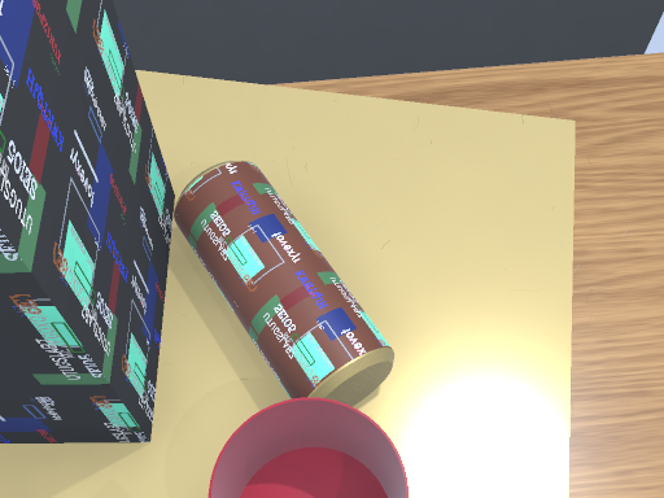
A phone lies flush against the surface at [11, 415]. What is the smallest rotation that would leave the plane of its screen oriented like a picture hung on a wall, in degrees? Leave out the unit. 0
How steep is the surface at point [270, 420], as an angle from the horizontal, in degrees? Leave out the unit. 90
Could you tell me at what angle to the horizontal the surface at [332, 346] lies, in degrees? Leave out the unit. 3
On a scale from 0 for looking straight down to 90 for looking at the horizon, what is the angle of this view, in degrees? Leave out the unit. 29
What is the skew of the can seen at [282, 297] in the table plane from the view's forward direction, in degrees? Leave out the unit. 32
